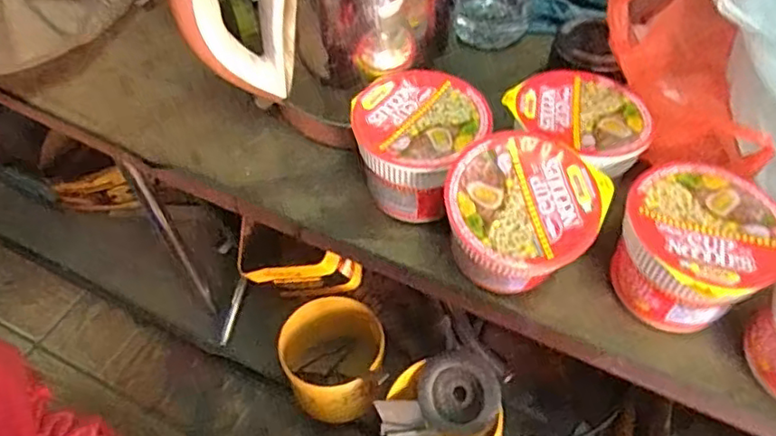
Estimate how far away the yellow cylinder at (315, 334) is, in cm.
67.7
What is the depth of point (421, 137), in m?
0.406
